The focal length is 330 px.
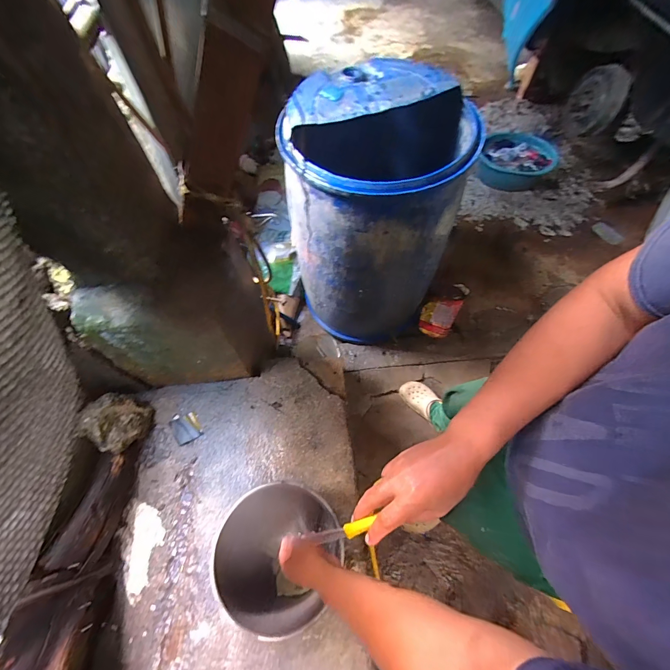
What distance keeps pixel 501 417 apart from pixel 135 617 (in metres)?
0.89

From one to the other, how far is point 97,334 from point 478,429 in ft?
2.35

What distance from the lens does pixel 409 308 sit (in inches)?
50.76

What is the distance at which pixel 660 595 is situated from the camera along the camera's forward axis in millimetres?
204

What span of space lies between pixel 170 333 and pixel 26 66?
0.44 meters

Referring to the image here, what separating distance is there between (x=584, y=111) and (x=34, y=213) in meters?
2.32

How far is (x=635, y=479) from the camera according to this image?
0.903 feet

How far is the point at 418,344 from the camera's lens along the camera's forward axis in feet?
4.98

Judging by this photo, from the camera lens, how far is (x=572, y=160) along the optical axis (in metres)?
2.12

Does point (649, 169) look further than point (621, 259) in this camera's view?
Yes

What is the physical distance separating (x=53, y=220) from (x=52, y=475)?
36.5 cm

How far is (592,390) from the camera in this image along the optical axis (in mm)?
319

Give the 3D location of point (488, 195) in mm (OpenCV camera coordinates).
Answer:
(962, -877, 2038)

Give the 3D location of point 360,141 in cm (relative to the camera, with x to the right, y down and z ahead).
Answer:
(8.1, -62.2, 104.7)

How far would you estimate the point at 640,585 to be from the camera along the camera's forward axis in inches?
8.55

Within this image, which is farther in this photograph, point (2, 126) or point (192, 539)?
point (192, 539)

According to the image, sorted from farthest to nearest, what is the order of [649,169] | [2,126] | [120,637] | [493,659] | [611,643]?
[649,169] → [120,637] → [2,126] → [493,659] → [611,643]

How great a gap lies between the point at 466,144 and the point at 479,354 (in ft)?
2.87

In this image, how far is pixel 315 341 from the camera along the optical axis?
1.32 meters

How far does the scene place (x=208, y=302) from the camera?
2.449 feet

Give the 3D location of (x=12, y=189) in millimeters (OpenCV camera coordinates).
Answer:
(-429, -193, 433)

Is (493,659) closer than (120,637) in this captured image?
Yes

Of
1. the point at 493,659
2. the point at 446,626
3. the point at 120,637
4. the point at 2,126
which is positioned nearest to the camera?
the point at 493,659
